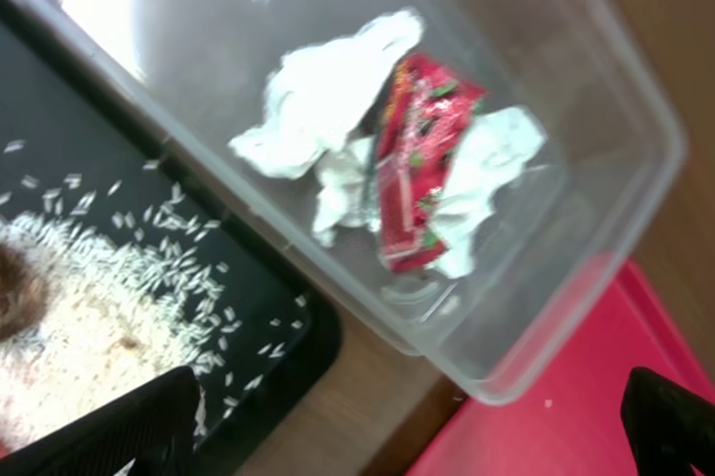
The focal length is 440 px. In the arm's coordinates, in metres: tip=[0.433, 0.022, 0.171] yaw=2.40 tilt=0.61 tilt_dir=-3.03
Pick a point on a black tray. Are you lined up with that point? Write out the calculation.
Black tray: pixel (87, 138)
Where the gripper would land if lowered vertically: (287, 288)
Gap right in the image ~ -0.098 m
Gap up in the image ~ 0.079 m
Image right, in the arm's axes = (cos(yaw), sin(yaw)) = (cos(2.40), sin(2.40)) = (-0.737, 0.675)
Image up, in the arm's axes = (-sin(yaw), cos(yaw)) = (-0.675, -0.737)
Move = gap right * image right + gap up * image up = -0.098 * (-0.737, 0.675) + 0.079 * (-0.675, -0.737) = (0.019, -0.124) m
Target = tip + move = (0.433, 0.022) + (0.019, -0.124) = (0.452, -0.102) m
Length of the move = sqrt(0.019**2 + (-0.124)**2) = 0.125 m
Lined up (within 0.02 m)? 0.125 >= 0.02, so no
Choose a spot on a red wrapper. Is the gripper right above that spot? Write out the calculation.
Red wrapper: pixel (424, 121)
Where the gripper would land if lowered vertically: (287, 288)
Gap right in the image ~ 0.069 m
Gap up in the image ~ 0.097 m
Image right, in the arm's axes = (cos(yaw), sin(yaw)) = (cos(2.40), sin(2.40)) = (-0.737, 0.675)
Image up, in the arm's axes = (-sin(yaw), cos(yaw)) = (-0.675, -0.737)
Move = gap right * image right + gap up * image up = 0.069 * (-0.737, 0.675) + 0.097 * (-0.675, -0.737) = (-0.116, -0.025) m
Target = tip + move = (0.433, 0.022) + (-0.116, -0.025) = (0.317, -0.003) m
Length of the move = sqrt((-0.116)**2 + (-0.025)**2) = 0.119 m
Lined up (within 0.02 m)? 0.119 >= 0.02, so no
